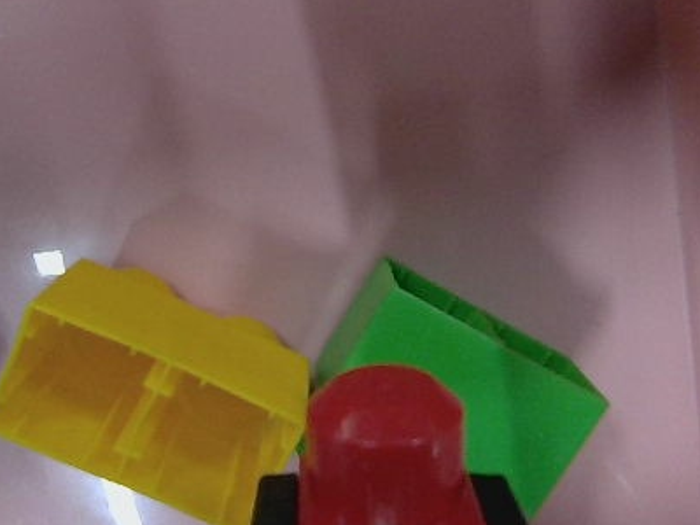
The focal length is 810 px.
### What's the 3D distance the surface at column 604, row 335 to the surface at column 315, row 427?
11.6 centimeters

### What's the 3D distance the surface at column 487, row 359 to the surface at column 329, row 427?
6.8 centimeters

### What's the 3D distance the surface at column 324, row 333 to the surface at column 95, row 86?
8.8 centimeters

### Need the closer of the surface at column 487, row 359 and the surface at column 329, row 427 to the camera.
the surface at column 329, row 427

### Is the surface at column 189, row 209 set back farther from the camera than the surface at column 315, row 427?
yep

### Estimate depth: the surface at column 95, row 86.
20.3 centimeters

